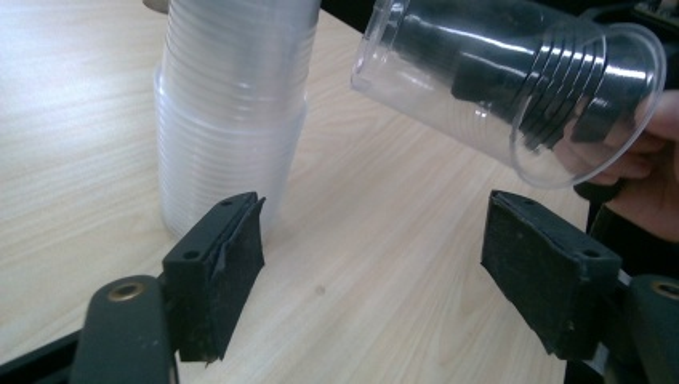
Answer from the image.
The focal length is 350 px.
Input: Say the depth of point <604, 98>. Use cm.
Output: Roughly 12.5 centimeters.
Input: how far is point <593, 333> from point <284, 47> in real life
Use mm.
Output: Roughly 131 millimeters.
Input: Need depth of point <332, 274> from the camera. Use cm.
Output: Roughly 22.1 centimeters.
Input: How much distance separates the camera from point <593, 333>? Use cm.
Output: Roughly 7.2 centimeters.
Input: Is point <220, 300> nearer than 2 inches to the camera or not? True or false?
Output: False.
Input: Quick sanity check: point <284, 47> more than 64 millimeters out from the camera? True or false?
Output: True.
